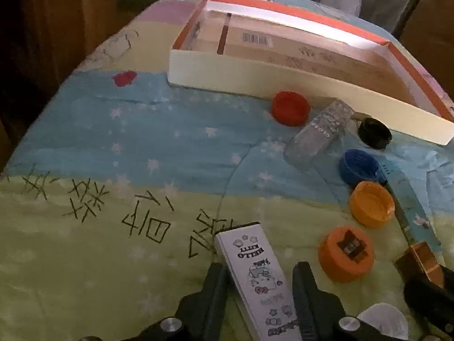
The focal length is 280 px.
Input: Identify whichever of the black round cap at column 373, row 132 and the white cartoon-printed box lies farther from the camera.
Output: The black round cap.
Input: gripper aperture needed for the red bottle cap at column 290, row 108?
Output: 3.1 cm.
